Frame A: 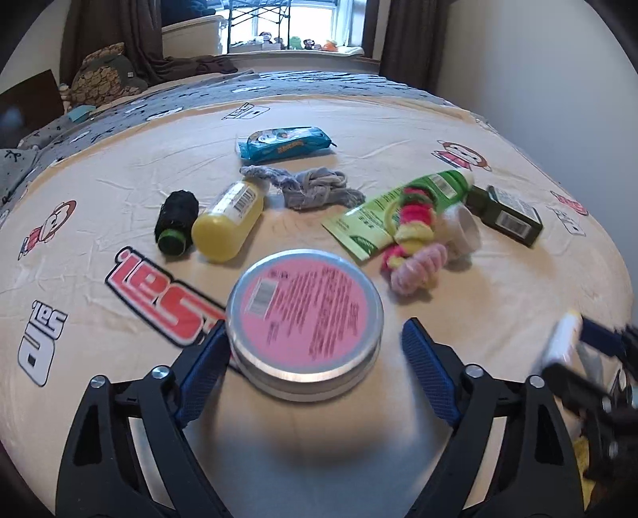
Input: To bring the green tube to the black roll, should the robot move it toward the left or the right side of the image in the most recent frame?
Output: left
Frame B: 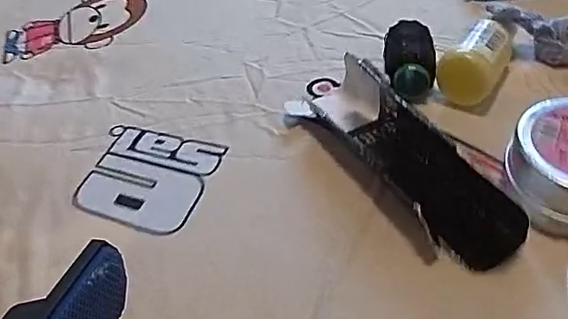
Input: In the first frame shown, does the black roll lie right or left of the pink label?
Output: left
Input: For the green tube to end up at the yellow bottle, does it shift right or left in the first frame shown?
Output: left
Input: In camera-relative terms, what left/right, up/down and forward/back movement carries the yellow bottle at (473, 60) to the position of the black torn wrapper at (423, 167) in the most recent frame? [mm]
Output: left: 31 mm, down: 47 mm and back: 44 mm
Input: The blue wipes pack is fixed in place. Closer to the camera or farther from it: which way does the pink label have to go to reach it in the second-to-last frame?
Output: farther
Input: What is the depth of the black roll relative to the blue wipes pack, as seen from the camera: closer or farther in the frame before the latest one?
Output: closer
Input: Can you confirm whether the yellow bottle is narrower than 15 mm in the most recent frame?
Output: no
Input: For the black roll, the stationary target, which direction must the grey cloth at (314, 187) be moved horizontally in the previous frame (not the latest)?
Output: left
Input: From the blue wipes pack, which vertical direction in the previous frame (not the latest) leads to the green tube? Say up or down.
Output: down
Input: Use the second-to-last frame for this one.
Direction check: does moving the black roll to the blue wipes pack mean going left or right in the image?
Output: right
